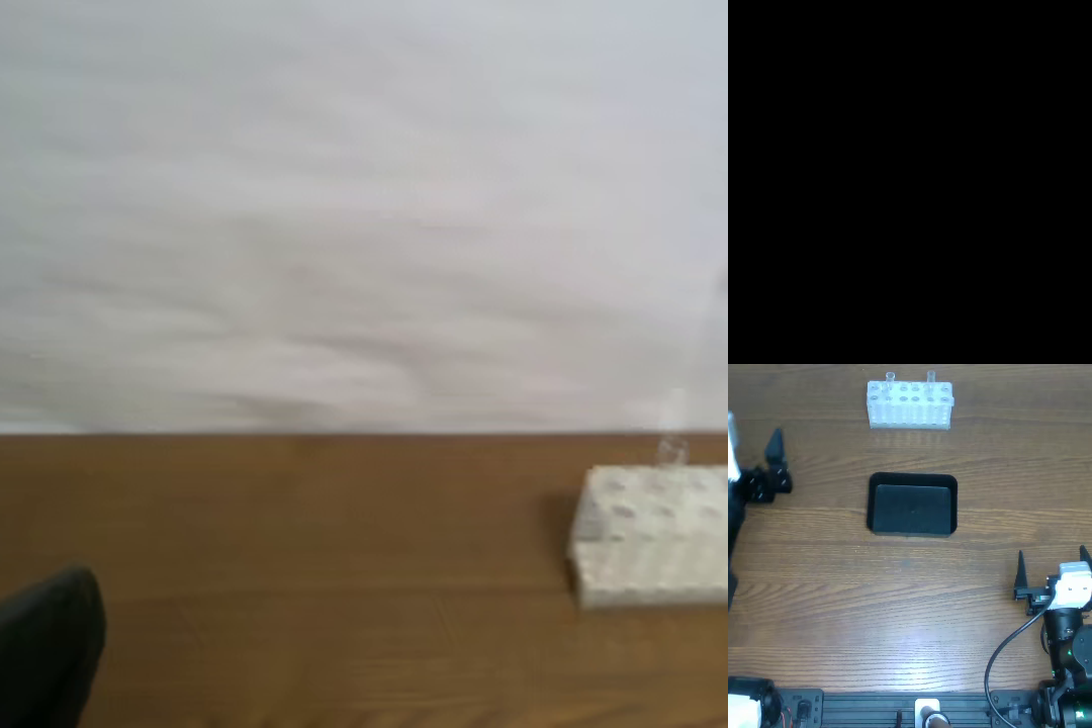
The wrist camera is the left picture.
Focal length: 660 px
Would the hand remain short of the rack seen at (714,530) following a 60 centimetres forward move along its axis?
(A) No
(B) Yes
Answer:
A
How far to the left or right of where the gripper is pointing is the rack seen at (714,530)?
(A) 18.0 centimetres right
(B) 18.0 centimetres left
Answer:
A
